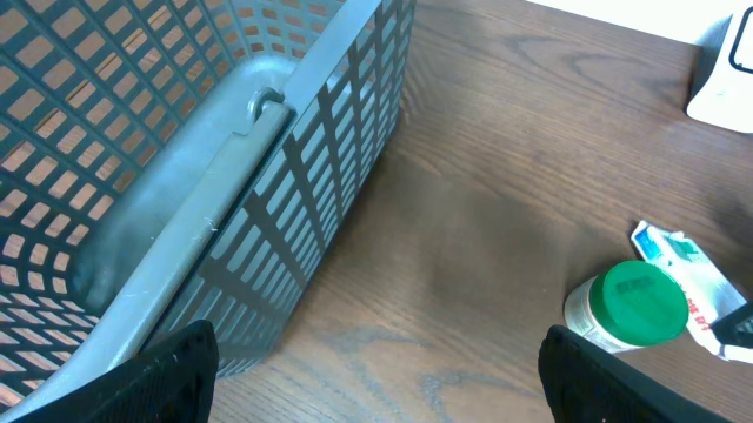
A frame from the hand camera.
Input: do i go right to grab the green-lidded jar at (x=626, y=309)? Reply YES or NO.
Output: YES
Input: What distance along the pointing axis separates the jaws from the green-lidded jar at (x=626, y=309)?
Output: 16.3 centimeters
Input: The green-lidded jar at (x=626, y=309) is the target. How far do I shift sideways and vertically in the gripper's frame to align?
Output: 19.4 centimeters to the right, then 12.7 centimeters down
